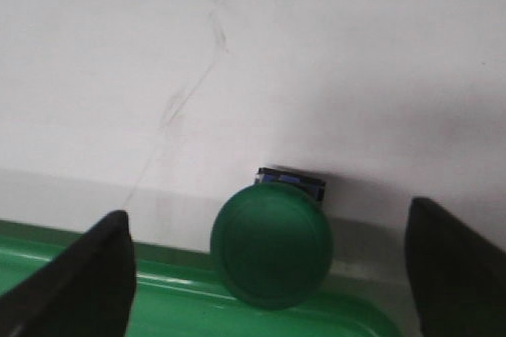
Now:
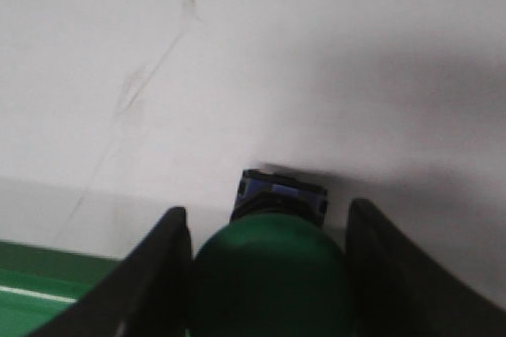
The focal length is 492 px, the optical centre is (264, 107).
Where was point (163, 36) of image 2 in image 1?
[199, 65]
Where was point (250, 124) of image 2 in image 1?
[267, 134]
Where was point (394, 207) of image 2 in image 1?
[382, 201]
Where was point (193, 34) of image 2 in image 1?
[223, 63]
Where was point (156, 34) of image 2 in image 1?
[194, 63]
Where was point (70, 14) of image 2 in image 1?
[127, 48]
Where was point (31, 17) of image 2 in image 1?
[96, 50]
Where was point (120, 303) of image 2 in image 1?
on the gripper
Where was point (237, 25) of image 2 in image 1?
[258, 57]
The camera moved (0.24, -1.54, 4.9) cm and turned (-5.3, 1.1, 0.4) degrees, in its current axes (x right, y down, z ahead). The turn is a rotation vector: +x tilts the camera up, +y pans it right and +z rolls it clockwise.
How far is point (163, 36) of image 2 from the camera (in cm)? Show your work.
Match in image 1: (199, 65)
Lens distortion: small
Corrected for the turn = (199, 65) rotated by (5.3, -1.1, -0.4) degrees = (188, 19)
Disparity in x = 188 − 163 = 25 px
Pixels from centre = 188 − 264 = -76 px
Depth = (focal length × move right − pixels from centre × move ahead) / disparity = (492 × 0.24 − (-76) × 4.9) / 25 = (118.08 − (-372.4)) / 25 = 490.48 / 25 = 19.6 cm
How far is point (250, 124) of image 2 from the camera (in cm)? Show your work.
Match in image 1: (267, 134)
Lens distortion: small
Corrected for the turn = (267, 134) rotated by (5.3, -1.1, -0.4) degrees = (258, 88)
Disparity in y = 88 − 124 = -36 px
Pixels from centre = 88 − 107 = -19 px
Depth = (focal length × move down − pixels from centre × move ahead) / disparity = (492 × (-1.54) − (-19) × 4.9) / (-36) = (-757.68 − (-93.1)) / (-36) = -664.58 / (-36) = 18.5 cm
